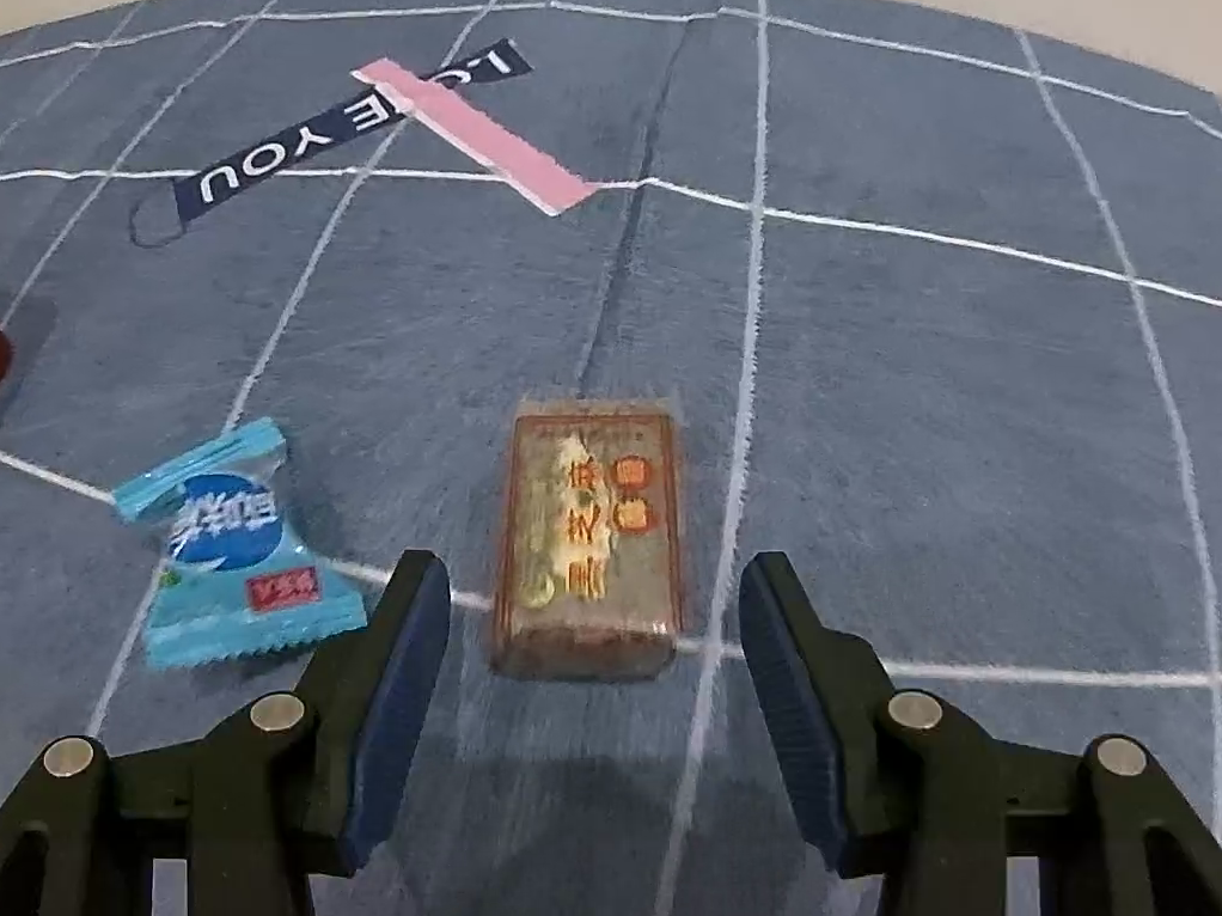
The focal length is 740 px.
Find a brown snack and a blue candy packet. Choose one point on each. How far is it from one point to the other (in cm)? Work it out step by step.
Brown snack: pixel (592, 537), depth ≈ 12.5 cm
Blue candy packet: pixel (239, 585), depth ≈ 12.4 cm
Gap across the image ≈ 6.7 cm
Depth gap = 12.5 - 12.4 = 0.1 cm
Straight-line distance = √(gap across the image² + depth gap²) = √(6.7² + 0.1²) = 6.7 cm
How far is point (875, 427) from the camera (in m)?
0.16
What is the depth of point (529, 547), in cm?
12.5
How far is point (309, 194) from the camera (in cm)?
22.1
